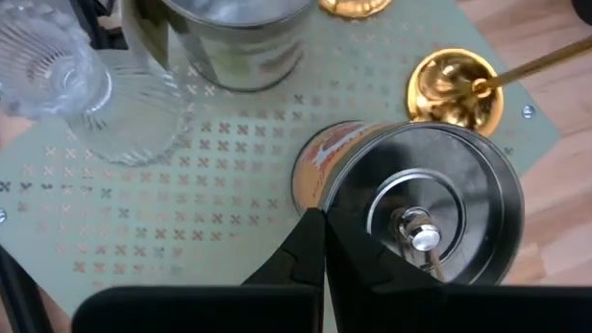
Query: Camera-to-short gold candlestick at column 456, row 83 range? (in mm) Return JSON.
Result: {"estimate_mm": 225}
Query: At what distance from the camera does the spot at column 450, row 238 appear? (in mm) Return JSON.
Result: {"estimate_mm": 125}
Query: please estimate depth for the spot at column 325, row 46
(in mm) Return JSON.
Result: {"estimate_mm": 225}
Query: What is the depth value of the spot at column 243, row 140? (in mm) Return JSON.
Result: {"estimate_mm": 212}
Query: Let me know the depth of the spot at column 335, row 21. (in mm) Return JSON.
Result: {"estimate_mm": 228}
